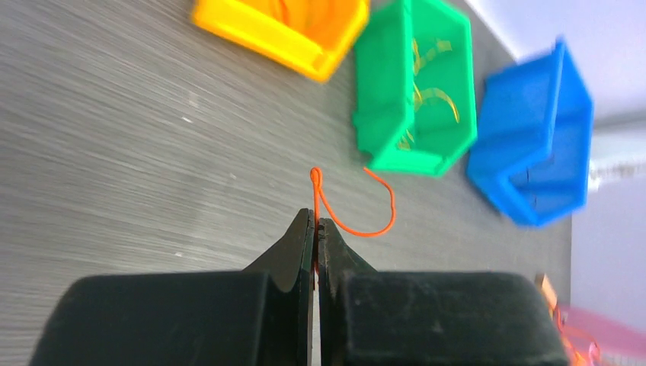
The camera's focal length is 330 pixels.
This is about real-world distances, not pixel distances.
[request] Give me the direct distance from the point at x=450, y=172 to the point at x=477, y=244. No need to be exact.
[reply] ~12 centimetres
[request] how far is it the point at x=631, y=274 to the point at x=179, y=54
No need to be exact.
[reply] ~94 centimetres
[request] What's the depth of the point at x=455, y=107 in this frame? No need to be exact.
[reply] ~38 centimetres
